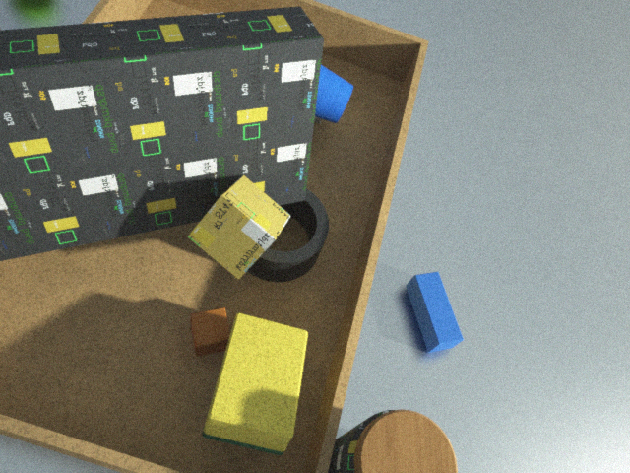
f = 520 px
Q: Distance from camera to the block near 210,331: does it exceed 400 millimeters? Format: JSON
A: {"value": true}
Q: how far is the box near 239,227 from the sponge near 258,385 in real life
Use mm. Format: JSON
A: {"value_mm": 135}
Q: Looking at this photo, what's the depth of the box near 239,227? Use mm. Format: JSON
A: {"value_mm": 457}
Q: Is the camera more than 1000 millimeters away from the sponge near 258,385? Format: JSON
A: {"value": false}
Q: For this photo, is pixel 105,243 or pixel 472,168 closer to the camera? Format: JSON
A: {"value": "pixel 105,243"}
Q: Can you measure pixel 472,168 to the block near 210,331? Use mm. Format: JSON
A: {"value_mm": 424}
